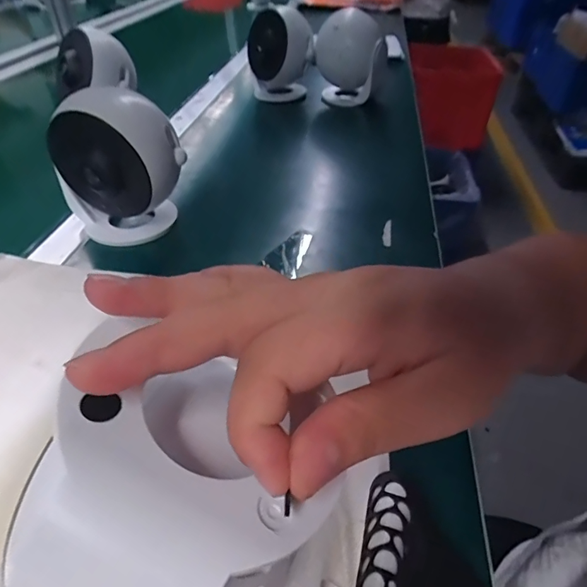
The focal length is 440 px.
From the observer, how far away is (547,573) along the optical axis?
0.258 meters

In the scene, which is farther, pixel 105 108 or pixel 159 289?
pixel 105 108

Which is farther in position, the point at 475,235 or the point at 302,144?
the point at 475,235

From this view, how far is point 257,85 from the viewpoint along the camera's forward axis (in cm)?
75.0

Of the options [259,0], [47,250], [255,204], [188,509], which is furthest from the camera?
[259,0]

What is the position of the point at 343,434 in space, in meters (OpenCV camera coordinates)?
(0.014, 0.040, 0.123)

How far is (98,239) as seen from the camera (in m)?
0.438

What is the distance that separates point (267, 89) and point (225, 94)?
0.082 metres

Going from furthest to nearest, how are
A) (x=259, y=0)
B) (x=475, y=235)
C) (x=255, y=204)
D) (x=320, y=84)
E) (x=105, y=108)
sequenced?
(x=475, y=235), (x=259, y=0), (x=320, y=84), (x=255, y=204), (x=105, y=108)

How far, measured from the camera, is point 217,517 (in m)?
0.117

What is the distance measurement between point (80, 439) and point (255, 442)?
1.83 inches

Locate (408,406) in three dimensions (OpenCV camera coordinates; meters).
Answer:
(0.033, 0.033, 0.128)

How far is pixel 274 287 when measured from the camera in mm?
138

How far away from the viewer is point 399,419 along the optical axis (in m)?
0.127

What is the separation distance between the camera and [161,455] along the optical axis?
12.2 centimetres

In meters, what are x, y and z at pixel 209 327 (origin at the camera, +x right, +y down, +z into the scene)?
(-0.024, 0.010, 0.124)

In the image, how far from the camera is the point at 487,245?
1.618 metres

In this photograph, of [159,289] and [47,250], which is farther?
[47,250]

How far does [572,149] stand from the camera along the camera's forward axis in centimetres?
218.8

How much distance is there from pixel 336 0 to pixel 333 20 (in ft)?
4.217

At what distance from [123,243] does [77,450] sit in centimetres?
35.0

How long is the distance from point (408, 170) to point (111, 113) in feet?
1.227

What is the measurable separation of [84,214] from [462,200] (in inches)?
49.76
